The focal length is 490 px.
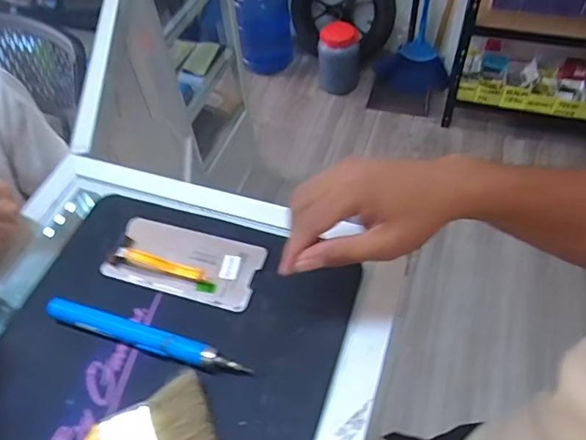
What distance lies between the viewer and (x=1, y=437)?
1.282ft

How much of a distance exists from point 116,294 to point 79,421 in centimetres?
11.3

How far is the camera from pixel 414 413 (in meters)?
1.469

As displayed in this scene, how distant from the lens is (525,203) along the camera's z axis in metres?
0.382

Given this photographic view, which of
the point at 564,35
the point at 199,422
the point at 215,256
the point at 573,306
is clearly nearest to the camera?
the point at 199,422

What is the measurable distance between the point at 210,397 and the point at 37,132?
393 mm

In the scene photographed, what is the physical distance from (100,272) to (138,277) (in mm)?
38

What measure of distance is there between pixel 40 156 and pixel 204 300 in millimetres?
308

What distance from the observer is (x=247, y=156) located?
5.709ft

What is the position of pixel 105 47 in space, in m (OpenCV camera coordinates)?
(-0.247, -0.228, 0.640)

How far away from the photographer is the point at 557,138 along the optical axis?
6.633ft

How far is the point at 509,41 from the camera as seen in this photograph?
1762 millimetres

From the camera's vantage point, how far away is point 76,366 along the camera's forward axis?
0.424 metres

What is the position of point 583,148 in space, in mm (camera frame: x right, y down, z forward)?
(1202, -299, 2046)

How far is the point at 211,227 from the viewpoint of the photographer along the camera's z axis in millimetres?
503

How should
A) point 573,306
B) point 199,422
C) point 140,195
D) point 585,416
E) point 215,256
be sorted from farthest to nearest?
point 573,306 > point 140,195 > point 215,256 > point 199,422 > point 585,416

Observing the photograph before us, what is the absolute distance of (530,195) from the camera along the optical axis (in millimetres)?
384

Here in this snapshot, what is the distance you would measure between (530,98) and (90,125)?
5.650 feet

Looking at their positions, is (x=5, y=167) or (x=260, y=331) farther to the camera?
(x=5, y=167)

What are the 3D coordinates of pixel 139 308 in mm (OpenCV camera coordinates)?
(-141, 82, 453)

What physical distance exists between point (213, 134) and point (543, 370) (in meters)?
1.235

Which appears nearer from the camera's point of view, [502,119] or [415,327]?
[415,327]

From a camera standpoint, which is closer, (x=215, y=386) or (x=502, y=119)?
(x=215, y=386)
